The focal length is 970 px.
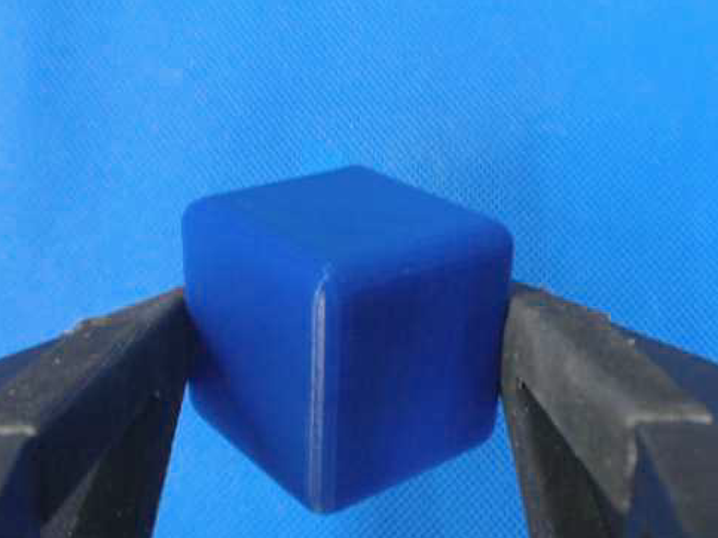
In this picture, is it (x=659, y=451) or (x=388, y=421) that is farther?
(x=388, y=421)

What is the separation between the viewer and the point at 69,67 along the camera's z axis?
0.721 ft

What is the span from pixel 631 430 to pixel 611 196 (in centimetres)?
12.8

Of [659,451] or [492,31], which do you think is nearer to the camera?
[659,451]

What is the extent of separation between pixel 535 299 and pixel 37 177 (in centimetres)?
12.6

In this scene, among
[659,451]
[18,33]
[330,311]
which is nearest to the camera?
[659,451]

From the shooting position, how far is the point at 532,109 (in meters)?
0.21

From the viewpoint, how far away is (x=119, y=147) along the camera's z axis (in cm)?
21.6

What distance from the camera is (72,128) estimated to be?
8.55 inches

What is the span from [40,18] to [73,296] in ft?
0.22

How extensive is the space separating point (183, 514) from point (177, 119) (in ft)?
0.28

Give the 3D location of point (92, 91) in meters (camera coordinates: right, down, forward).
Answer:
(-0.060, -0.040, 0.219)

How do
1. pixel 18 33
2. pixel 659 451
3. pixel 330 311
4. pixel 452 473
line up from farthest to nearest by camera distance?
pixel 18 33 > pixel 452 473 > pixel 330 311 > pixel 659 451

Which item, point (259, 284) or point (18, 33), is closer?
point (259, 284)

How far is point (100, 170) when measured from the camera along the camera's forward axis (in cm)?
21.5

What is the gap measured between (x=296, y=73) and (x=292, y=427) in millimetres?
110

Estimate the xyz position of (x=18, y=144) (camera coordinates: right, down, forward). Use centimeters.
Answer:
(-7.7, -2.8, 21.7)

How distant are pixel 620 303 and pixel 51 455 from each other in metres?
0.14

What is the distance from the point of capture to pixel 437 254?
128 mm

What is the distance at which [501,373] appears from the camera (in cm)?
13.7

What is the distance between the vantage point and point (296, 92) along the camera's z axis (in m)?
0.22

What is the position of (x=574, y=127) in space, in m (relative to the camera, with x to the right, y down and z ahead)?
(0.048, -0.031, 0.214)

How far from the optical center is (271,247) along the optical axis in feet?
0.41
